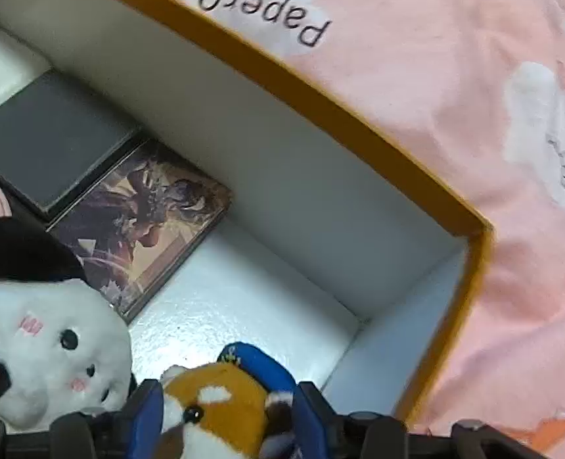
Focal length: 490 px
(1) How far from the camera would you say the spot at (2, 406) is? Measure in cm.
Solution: 13.4 centimeters.
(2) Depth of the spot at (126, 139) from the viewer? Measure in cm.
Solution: 24.4 centimeters.
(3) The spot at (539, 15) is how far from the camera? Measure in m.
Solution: 0.392 meters.
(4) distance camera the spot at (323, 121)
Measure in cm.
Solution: 19.0 centimeters.
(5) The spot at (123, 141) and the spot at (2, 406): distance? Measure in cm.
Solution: 15.0 centimeters.
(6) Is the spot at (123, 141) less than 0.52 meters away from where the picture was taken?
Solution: Yes.
